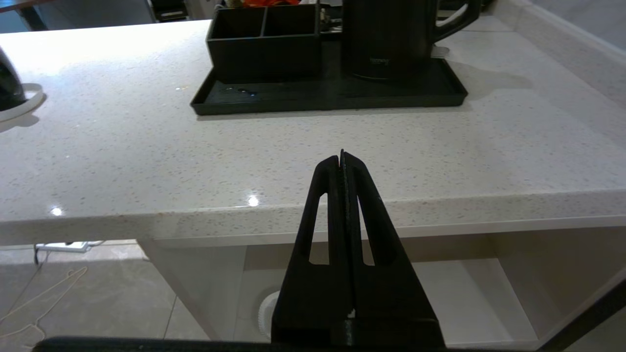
**Question:** Where along the depth axis is the point at 235,113, counting from the camera?
A) 0.791 m
B) 0.401 m
C) 0.204 m
**Answer:** B

**Question:** How far back from the lens is the point at 591,328?
A) 0.109 m
B) 0.486 m
C) 0.231 m
**Answer:** B

**Question:** What's the depth to the point at 453,126?
A) 0.187 m
B) 0.370 m
C) 0.048 m
D) 0.095 m
**Answer:** B

**Question:** The point at 219,25 is how far from the camera?
A) 0.313 m
B) 0.479 m
**Answer:** B

**Question:** Of the point at 134,192 and the point at 249,125, which one is farther from the camera?
A) the point at 134,192
B) the point at 249,125
**Answer:** B

**Question:** How far is the point at 134,192 to the point at 249,125?
A) 0.044 m
B) 0.146 m
C) 0.080 m
D) 0.024 m
**Answer:** B

